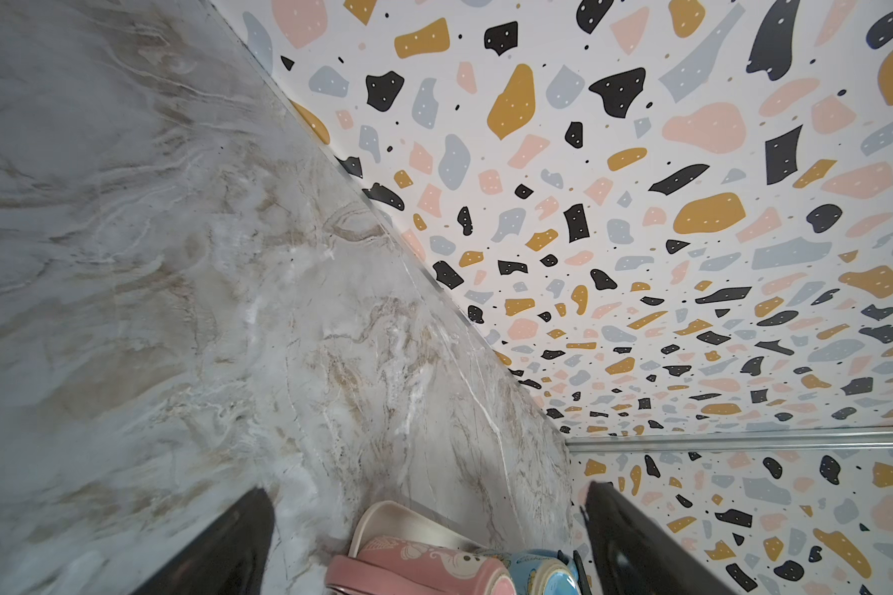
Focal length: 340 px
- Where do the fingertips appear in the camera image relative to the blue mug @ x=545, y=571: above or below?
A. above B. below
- A.
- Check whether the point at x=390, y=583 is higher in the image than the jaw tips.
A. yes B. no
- B.
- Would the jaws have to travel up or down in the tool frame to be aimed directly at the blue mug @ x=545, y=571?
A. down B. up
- A.
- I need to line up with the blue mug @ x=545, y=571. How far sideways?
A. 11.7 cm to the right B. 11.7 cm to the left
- A.
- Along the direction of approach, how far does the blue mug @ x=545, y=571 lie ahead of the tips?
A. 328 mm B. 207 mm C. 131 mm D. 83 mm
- C.
